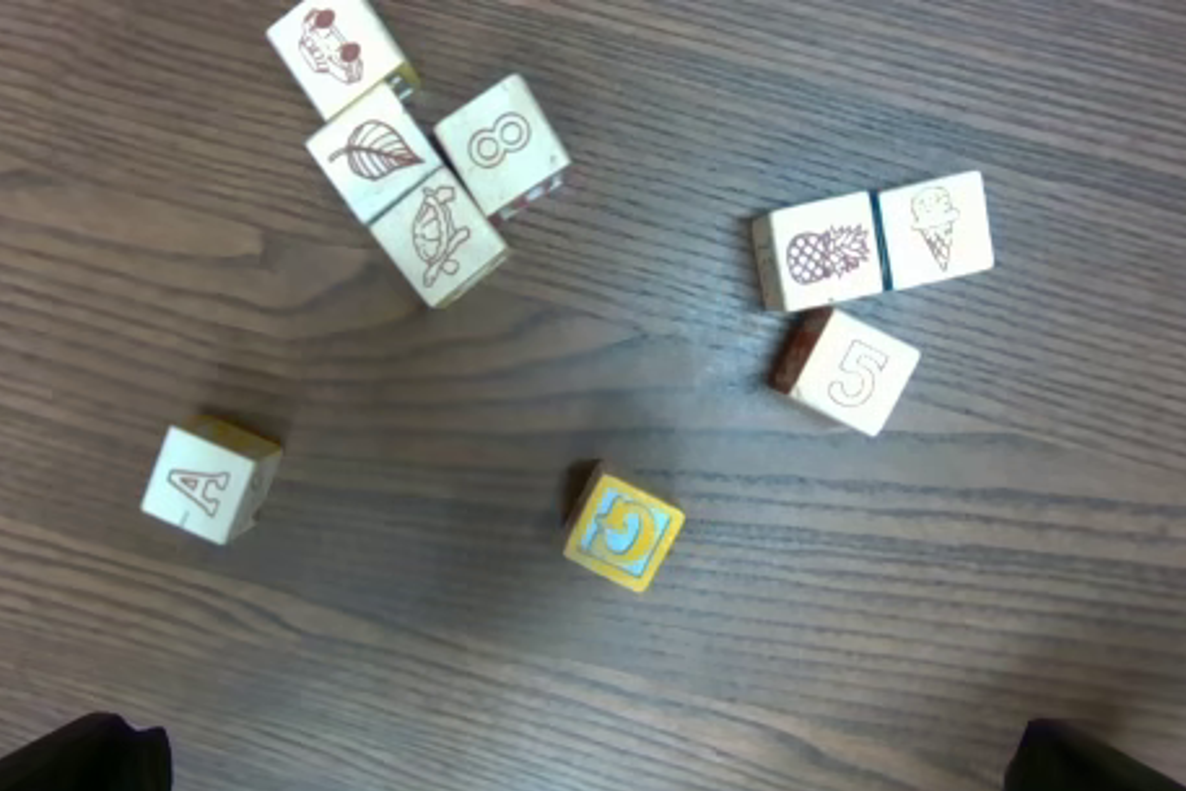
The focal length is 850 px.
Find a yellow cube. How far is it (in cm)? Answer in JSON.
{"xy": [629, 522], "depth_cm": 26.5}
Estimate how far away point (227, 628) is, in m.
0.31
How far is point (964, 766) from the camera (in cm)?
30.9
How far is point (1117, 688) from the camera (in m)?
0.30
